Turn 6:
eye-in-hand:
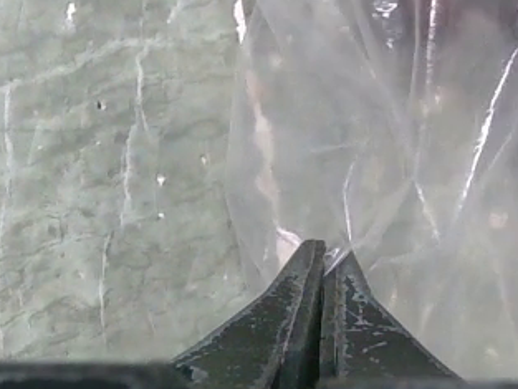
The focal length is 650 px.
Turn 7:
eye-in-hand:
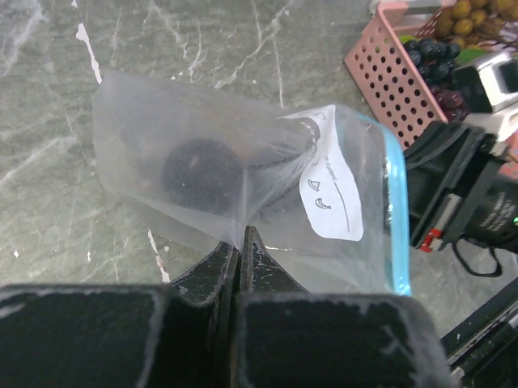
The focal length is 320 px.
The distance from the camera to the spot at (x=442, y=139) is 24 centimeters.
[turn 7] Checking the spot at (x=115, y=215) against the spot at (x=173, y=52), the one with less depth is the spot at (x=115, y=215).
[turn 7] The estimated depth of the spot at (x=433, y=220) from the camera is 24 centimeters.
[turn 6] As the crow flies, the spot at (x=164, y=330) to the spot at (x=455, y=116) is 12 centimeters.
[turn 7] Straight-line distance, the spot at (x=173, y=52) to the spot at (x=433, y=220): 30 centimeters.
